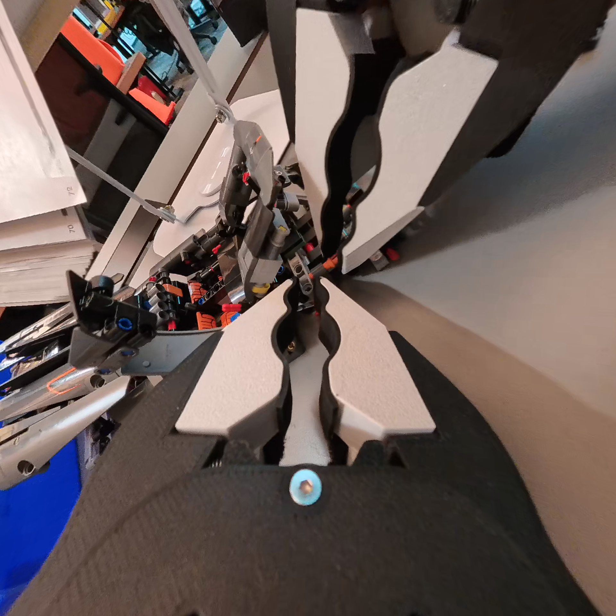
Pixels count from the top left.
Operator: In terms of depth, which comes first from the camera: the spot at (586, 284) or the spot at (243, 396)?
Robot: The spot at (243, 396)
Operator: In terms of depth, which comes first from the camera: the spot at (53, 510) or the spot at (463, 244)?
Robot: The spot at (463, 244)
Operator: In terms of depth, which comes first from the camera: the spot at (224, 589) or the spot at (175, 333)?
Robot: The spot at (224, 589)
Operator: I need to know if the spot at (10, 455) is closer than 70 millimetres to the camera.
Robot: No
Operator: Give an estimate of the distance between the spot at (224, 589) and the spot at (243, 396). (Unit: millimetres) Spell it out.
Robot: Thirty-seven millimetres
